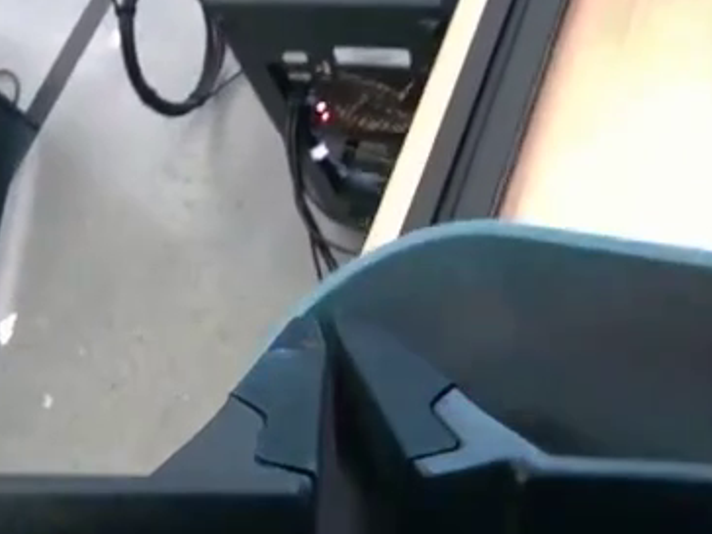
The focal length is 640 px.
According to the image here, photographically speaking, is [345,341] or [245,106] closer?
[345,341]

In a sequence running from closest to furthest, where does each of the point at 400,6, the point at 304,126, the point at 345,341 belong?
the point at 345,341 → the point at 400,6 → the point at 304,126

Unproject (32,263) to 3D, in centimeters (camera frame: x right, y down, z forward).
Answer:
(-67.4, -0.7, 123.6)

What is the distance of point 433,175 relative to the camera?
0.167m

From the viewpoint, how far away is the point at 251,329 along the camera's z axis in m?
1.088

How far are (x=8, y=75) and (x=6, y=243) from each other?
0.481 meters

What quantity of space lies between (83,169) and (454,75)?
4.216ft

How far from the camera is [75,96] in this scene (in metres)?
1.373

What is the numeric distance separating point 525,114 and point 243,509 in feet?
0.520

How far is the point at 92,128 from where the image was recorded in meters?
1.326

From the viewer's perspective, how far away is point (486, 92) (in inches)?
6.94

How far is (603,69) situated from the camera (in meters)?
0.181

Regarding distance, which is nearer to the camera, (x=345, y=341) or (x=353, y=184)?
(x=345, y=341)

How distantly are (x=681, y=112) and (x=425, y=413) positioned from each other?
0.137m

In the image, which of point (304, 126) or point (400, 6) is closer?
point (400, 6)

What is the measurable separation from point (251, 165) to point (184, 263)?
227 mm

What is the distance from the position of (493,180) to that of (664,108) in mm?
48

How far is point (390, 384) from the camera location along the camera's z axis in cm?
7.9

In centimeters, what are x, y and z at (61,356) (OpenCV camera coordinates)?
(-56.2, 17.4, 114.8)

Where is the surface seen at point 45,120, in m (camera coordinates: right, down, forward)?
(-0.718, -0.341, 1.369)

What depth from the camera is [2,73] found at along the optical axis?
145.9 cm

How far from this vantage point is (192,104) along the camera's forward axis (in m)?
1.209

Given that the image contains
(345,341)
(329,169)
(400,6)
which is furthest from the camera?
(329,169)
